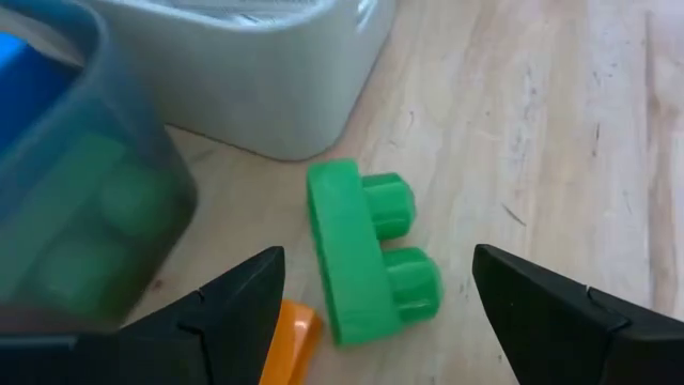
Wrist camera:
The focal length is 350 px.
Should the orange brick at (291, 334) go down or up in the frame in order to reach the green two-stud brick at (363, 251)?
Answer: up
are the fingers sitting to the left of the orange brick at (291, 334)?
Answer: no
